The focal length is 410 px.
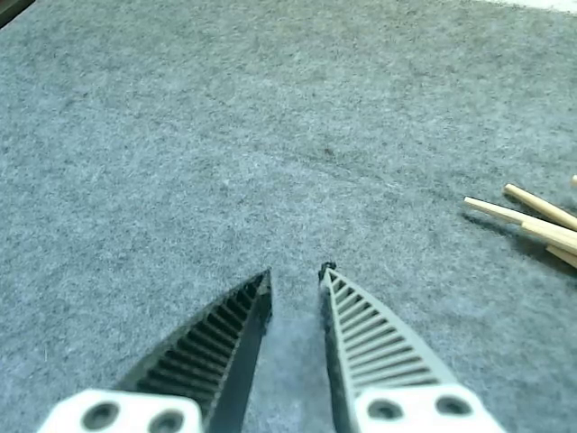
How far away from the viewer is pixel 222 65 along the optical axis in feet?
0.977

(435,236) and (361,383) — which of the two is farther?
(435,236)

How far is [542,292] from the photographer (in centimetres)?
17.1

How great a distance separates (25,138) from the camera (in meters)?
0.295

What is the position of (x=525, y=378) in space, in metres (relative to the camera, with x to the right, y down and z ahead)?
(0.091, 0.062, 0.156)

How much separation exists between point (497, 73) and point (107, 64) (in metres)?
0.283

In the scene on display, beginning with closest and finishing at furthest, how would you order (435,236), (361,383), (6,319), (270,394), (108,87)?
1. (361,383)
2. (270,394)
3. (435,236)
4. (6,319)
5. (108,87)

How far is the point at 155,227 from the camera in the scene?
230 millimetres

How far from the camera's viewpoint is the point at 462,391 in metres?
0.080

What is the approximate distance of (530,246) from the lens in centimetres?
18.2

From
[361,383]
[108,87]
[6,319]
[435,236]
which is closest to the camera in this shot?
[361,383]

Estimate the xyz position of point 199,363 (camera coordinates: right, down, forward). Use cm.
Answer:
(-2.1, 3.4, 9.5)

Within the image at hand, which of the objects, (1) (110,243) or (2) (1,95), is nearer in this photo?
(1) (110,243)

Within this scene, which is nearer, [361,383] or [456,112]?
[361,383]

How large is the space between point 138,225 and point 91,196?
0.044 meters

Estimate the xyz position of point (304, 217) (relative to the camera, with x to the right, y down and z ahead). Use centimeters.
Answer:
(0.8, 0.1, 21.4)

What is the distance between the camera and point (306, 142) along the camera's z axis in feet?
0.792

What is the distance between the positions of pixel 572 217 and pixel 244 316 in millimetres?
154

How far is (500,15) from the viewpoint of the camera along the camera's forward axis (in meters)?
0.268

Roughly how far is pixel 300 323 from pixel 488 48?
0.676 feet

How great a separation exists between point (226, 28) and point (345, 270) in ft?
0.751

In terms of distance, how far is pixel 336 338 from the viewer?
105 mm

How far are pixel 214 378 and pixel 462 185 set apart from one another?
16.3 cm
